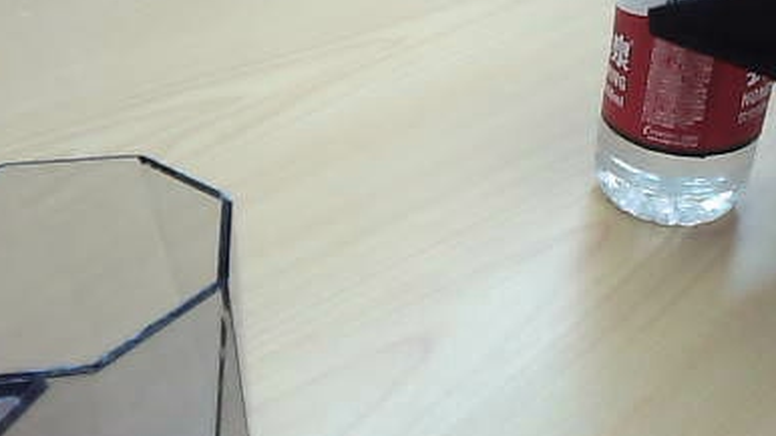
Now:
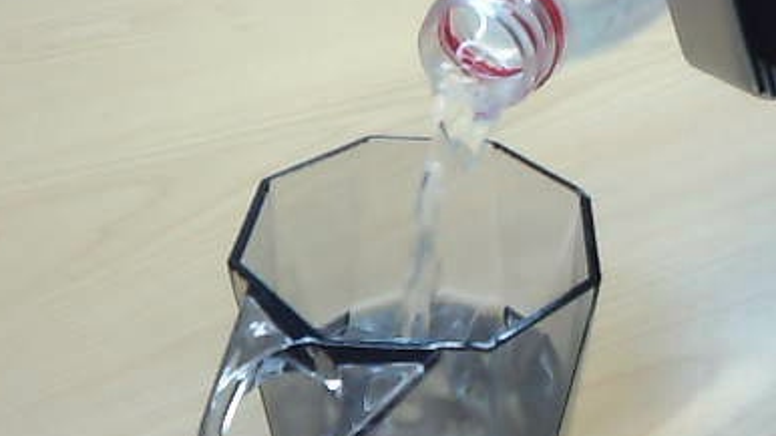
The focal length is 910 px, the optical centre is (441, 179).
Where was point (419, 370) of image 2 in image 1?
[15, 403]
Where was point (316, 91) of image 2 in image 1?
[31, 119]
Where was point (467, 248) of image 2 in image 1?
[133, 266]
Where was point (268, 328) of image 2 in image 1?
out of view
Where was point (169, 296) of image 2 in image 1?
out of view
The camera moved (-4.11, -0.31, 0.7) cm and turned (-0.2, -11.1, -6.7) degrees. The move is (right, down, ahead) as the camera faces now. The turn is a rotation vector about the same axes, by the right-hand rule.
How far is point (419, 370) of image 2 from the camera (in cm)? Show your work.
Same point in image 1: (15, 403)
Lens distortion: small
Without the rotation = (15, 403) rotated by (0.2, 11.1, 6.7) degrees = (193, 347)
Shift in x = 193 - 419 = -226 px
Pixels from centre = 193 - 441 = -248 px
Depth = (focal length × move right - pixels from centre × move ahead) / shift = (910 × (-4.11) - (-248) × 0.7) / (-226) = (-3740.1 - (-173.6)) / (-226) = -3566.5 / (-226) = 15.8 cm
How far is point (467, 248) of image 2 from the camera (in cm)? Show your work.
Same point in image 1: (133, 266)
Lens distortion: small
Without the rotation = (133, 266) rotated by (0.2, 11.1, 6.7) degrees = (312, 234)
Shift in x = 312 - 467 = -155 px
Pixels from centre = 312 - 441 = -129 px
Depth = (focal length × move right - pixels from centre × move ahead) / shift = (910 × (-4.11) - (-129) × 0.7) / (-155) = (-3740.1 - (-90.3)) / (-155) = -3649.8 / (-155) = 23.5 cm
